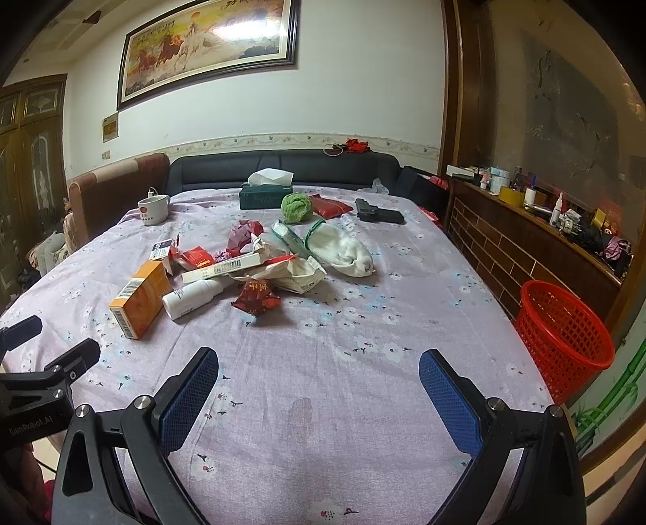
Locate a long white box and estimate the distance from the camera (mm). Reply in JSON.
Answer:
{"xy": [220, 269], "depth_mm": 289}

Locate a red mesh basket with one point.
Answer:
[563,334]

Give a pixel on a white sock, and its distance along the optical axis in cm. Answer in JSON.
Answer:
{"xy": [342, 250], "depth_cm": 34.2}

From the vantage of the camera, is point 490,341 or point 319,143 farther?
point 319,143

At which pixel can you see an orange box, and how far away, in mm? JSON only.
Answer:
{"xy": [142, 297], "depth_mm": 234}

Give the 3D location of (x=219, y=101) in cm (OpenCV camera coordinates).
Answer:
(-81.0, -145.5, 152.4)

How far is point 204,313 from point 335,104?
6.054ft

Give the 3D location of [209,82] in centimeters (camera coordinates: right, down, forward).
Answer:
(-90.7, -163.4, 142.7)

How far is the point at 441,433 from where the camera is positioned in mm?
157

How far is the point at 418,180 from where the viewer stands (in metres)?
1.26

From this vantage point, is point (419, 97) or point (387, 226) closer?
point (387, 226)

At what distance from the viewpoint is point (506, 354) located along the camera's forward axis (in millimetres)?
220

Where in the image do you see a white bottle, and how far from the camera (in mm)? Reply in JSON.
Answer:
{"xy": [194, 297], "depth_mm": 266}

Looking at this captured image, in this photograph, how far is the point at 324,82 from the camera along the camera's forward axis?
142.4cm

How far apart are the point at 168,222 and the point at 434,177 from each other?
4.824 ft

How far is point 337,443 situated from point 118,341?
259 millimetres

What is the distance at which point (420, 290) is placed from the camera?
334 mm

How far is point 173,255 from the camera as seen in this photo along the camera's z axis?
1.077ft

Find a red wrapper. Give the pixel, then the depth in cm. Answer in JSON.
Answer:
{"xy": [255, 298], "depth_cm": 25.2}

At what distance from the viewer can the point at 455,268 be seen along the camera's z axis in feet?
1.27

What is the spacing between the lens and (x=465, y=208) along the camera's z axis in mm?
1029

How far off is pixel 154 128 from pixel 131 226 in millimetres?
1973

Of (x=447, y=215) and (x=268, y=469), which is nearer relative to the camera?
(x=268, y=469)
